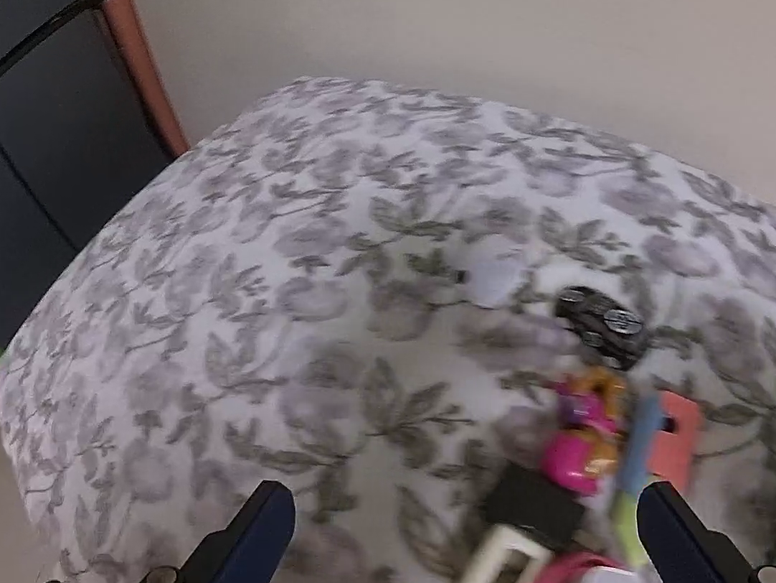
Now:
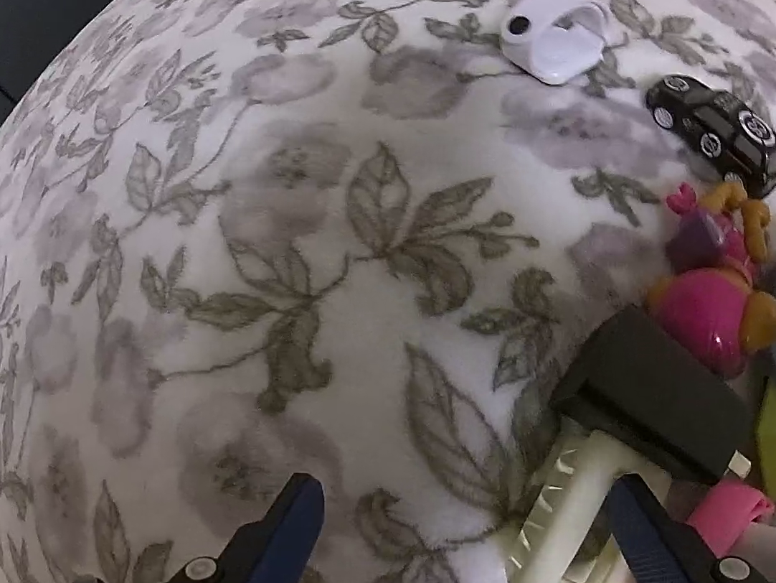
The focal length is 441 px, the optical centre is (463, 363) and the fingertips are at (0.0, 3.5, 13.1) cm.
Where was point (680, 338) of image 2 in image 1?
[547, 475]
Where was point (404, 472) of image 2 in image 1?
[398, 556]
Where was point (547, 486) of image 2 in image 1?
[476, 558]
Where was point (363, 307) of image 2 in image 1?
[373, 464]
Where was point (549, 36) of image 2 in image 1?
[489, 269]
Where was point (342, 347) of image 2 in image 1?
[362, 486]
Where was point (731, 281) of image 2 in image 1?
[582, 437]
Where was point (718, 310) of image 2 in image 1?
[570, 456]
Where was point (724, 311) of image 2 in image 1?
[574, 457]
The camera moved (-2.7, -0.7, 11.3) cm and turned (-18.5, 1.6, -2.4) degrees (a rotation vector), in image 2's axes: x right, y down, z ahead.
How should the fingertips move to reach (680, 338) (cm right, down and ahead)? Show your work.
Same point in image 1: (547, 475)
Lens distortion: too large to triangulate
Depth ≈ 12.2 cm
Right of the camera ≈ 6.6 cm
Down from the camera ≈ -0.8 cm
From the fingertips = (right, down, depth) - fingertips = (6.6, -0.8, 12.2) - (0.0, 3.5, 13.1) = (6.6, -4.3, -0.9) cm
Between the fingers? no
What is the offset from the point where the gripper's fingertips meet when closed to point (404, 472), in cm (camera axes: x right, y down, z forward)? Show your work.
Same point in image 1: (398, 556)
Lens distortion: too large to triangulate
Depth ≈ 14.2 cm
Right of the camera = (x - centre x) · depth / focal length = (404 - 463) · 14.2 / 441 = -1.9 cm
Down from the camera = (y - centre y) · depth / focal length = (472 - 363) · 14.2 / 441 = 3.5 cm
From the fingertips = (right, down, depth) - fingertips = (-1.9, 3.5, 14.2) - (0.0, 3.5, 13.1) = (-1.9, 0.0, 1.1) cm
Between the fingers? maybe
